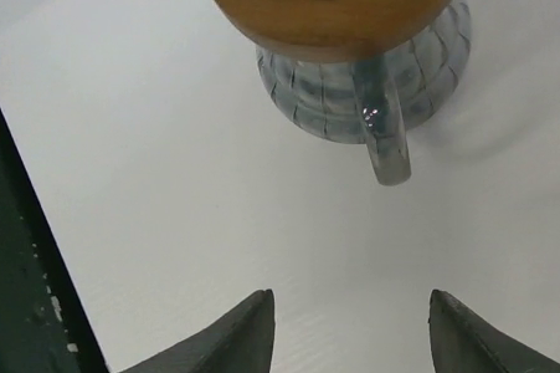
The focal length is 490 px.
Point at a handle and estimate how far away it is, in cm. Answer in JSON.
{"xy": [375, 91], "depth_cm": 17.4}
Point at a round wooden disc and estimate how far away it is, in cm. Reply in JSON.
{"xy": [294, 23], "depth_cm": 15.6}
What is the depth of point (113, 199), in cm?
28.0
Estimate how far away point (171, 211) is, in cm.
27.4
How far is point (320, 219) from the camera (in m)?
0.262
